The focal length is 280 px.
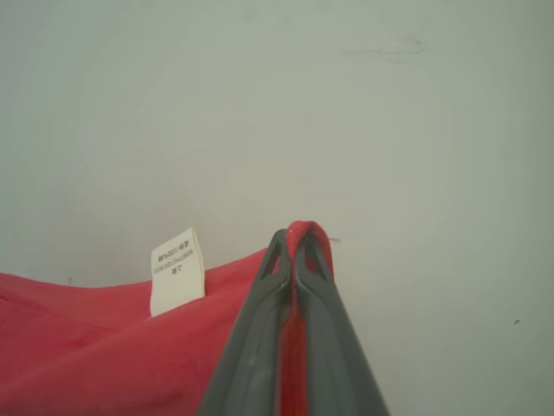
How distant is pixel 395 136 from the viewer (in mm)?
322

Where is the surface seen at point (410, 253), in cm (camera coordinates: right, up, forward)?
(14.8, -5.0, 29.8)

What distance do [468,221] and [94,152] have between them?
1.714 feet

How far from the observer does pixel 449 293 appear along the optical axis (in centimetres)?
28.8

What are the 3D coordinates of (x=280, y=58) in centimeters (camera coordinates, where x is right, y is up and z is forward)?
(0.5, 18.8, 36.7)

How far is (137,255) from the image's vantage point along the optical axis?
41.8 cm

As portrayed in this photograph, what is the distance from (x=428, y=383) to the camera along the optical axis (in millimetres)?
299

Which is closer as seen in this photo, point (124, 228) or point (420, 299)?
point (420, 299)

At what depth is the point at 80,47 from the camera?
0.451 metres

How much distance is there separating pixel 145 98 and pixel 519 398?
61.9 centimetres

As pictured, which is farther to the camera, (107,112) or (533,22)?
(107,112)

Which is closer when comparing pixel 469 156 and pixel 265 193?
pixel 469 156

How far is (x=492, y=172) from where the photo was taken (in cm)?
28.4

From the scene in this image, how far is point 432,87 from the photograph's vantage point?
307mm

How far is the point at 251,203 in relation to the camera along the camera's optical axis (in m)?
0.378

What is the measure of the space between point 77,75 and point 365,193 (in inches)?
18.32

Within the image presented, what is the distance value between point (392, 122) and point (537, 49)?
6.24 inches
